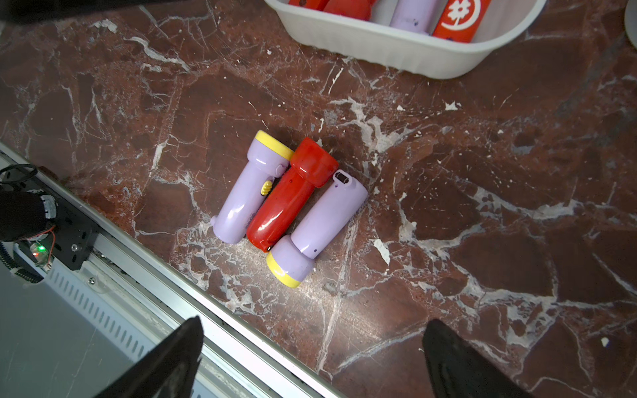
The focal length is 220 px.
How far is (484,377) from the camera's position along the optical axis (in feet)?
0.208

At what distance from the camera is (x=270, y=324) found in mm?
267

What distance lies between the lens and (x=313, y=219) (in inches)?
8.90

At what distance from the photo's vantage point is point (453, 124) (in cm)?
23.3

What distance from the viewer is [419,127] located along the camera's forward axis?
0.787ft

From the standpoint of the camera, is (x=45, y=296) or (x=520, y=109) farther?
(x=45, y=296)

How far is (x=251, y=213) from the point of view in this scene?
0.247 m

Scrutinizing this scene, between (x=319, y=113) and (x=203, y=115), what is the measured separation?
0.510ft

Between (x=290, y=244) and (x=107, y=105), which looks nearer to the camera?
(x=290, y=244)

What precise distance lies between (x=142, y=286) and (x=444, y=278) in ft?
1.254

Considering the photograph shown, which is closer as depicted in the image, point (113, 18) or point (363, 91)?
point (363, 91)

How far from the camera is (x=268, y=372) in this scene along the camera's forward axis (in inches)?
10.40

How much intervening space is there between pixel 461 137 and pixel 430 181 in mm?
52

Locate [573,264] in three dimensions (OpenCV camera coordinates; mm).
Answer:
(245, 56, 208)

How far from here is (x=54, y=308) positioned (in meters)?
0.334

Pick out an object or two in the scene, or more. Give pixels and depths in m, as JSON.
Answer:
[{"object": "metal rail", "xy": [138, 248], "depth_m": 0.310}, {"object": "loose flashlights", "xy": [293, 203], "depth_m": 0.233}]

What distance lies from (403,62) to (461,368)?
23.5 cm

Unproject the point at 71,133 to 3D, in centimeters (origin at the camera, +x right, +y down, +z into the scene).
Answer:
(-36.8, -9.6, 34.3)
